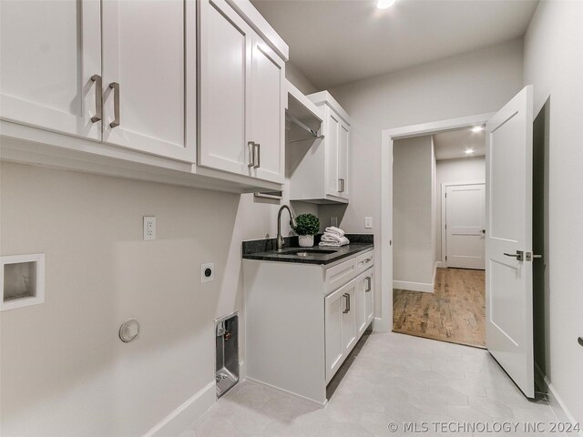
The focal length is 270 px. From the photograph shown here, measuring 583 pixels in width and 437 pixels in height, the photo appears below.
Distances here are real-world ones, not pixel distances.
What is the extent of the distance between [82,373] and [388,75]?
11.0 ft

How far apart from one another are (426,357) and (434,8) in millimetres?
2707

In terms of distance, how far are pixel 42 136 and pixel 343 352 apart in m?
2.01

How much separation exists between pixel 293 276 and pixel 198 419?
0.97 metres

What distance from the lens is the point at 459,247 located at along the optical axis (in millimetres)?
6441

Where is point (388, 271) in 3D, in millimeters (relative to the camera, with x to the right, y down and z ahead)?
(1021, 561, 2836)

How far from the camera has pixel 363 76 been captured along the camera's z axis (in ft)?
9.55

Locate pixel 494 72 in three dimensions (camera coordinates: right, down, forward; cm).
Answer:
(181, -131, 241)

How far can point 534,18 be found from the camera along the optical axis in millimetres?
2020

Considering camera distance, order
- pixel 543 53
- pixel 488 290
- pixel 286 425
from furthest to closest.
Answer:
pixel 488 290, pixel 543 53, pixel 286 425

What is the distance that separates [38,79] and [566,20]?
2.46m

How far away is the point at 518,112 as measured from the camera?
6.02ft

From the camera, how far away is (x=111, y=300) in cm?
117

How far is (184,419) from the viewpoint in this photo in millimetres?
1471

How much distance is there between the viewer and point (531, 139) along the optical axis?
5.69 feet

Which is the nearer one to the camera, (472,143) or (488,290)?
(488,290)

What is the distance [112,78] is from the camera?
0.83 m

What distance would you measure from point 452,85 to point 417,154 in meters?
2.09

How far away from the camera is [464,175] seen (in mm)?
6434

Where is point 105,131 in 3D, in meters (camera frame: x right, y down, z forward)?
(-0.56, -0.26, 0.81)

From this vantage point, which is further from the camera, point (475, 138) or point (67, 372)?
point (475, 138)

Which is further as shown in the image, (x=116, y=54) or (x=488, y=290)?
(x=488, y=290)

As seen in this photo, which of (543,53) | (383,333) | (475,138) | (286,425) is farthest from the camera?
(475,138)
